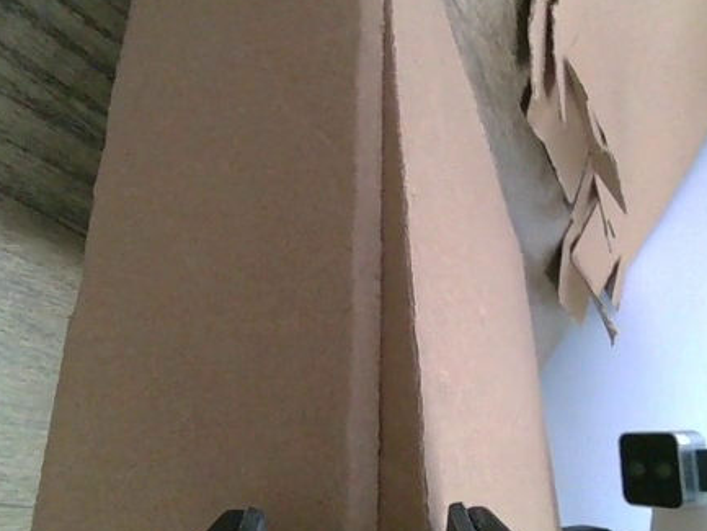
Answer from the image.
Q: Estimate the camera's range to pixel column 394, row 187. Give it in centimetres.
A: Somewhere near 11.6cm.
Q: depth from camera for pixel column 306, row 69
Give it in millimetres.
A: It's about 125mm away.
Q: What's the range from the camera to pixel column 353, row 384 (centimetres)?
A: Somewhere near 9.7cm.
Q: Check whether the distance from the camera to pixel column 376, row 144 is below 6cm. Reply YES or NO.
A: NO.
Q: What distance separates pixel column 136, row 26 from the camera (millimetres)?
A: That's 149mm.
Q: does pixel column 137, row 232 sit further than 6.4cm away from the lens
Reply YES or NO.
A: YES.
